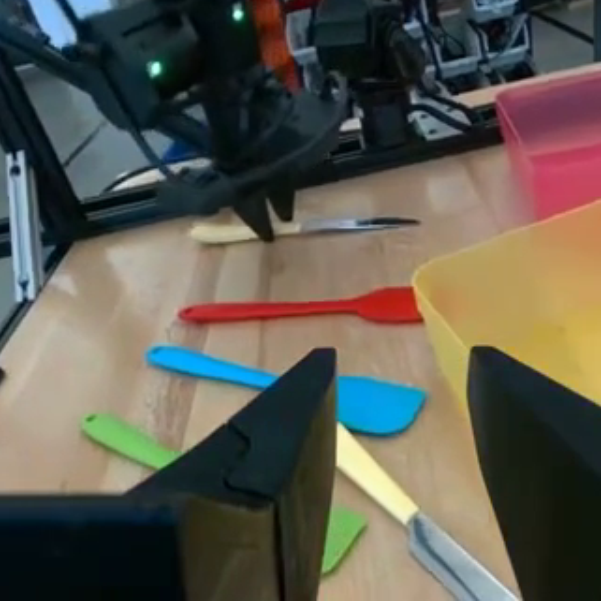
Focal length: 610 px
After a horizontal flip of the picture, which one should I tell a viewer is the rightmost, the cream handle @ [358, 463] or the green spatula @ [103, 429]?
the green spatula

If the photo were cut along a vertical line running between the cream-handled knife @ [437, 551] and the green spatula @ [103, 429], which piece would hold the cream-handled knife @ [437, 551], the left or right one?
right

If the gripper is at the image centre, which way, right or left, must it move in the image to get away from the cream-handled knife @ [437, 551]?
left

